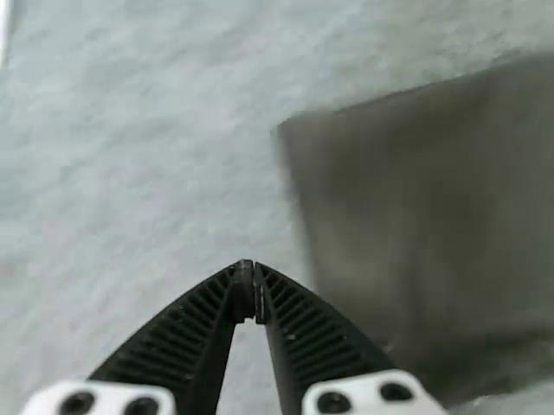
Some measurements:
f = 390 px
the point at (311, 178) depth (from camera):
0.20m
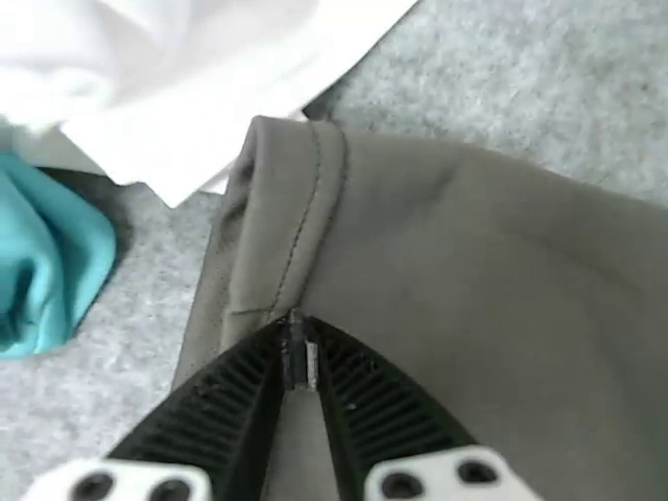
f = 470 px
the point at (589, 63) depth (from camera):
0.12m
